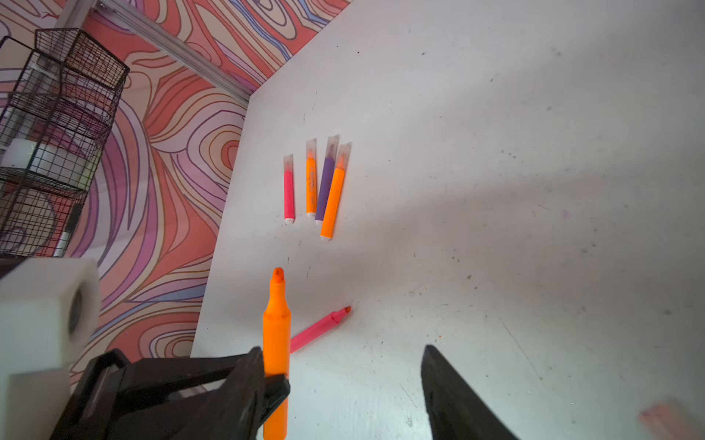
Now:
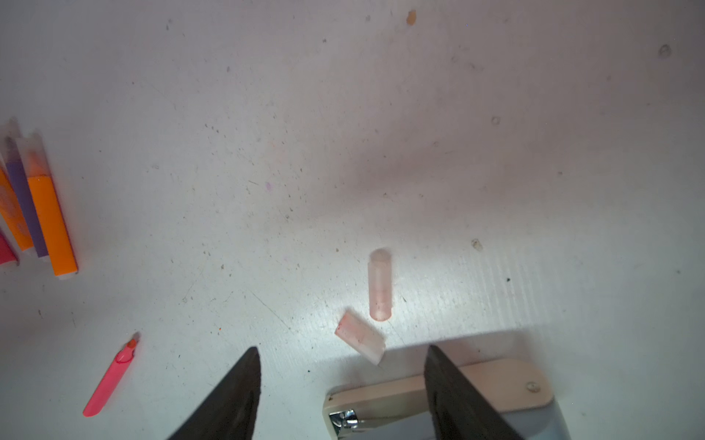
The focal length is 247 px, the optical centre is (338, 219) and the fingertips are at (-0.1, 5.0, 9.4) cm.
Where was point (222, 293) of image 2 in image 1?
[458, 302]
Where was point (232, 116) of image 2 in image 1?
[538, 146]
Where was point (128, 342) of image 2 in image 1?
[344, 307]
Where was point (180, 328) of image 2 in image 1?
[395, 317]
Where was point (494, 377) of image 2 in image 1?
out of view
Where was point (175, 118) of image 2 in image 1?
[470, 144]
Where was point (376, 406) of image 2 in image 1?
out of view
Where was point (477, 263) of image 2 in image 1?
out of view
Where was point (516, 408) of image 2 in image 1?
out of view
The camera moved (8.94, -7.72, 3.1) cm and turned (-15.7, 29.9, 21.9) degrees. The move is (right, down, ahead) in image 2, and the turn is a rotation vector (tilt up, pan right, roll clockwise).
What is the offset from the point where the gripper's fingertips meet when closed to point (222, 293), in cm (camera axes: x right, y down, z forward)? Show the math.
In image 1: (458, 302)
Lens distortion: small
Without the rotation = (458, 302) rotated by (15.7, -29.9, -21.9) degrees = (328, 206)
Parallax in x = 328 - 222 = 106 px
Pixels from centre = 328 - 338 = -10 px
Depth = (focal length * move right - pixels from centre * move ahead) / parallax = (247 * 8.94 - (-10) * 3.1) / 106 = (2208.18 - (-31)) / 106 = 2239.18 / 106 = 21.1 cm
Right of the camera ~ -9.8 cm
Down from the camera ~ 5.9 cm
From the fingertips = (right, down, depth) - fingertips = (-9.8, 5.9, 21.1) - (-0.1, 5.0, 9.4) = (-9.7, 0.9, 11.7) cm
Is that point where the fingertips would close? no
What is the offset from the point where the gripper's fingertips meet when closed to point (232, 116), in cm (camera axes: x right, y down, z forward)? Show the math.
In image 1: (538, 146)
Lens distortion: small
Without the rotation = (538, 146) rotated by (15.7, -29.9, -21.9) degrees = (346, 45)
Parallax in x = 346 - 232 = 114 px
Pixels from centre = 346 - 338 = 8 px
Depth = (focal length * move right - pixels from centre * move ahead) / parallax = (247 * 8.94 - 8 * 3.1) / 114 = (2208.18 - 24.8) / 114 = 2183.38 / 114 = 19.2 cm
Right of the camera ~ -8.2 cm
Down from the camera ~ -7.5 cm
From the fingertips = (right, down, depth) - fingertips = (-8.2, -7.5, 19.2) - (-0.1, 5.0, 9.4) = (-8.1, -12.5, 9.8) cm
Is that point where the fingertips would close? no
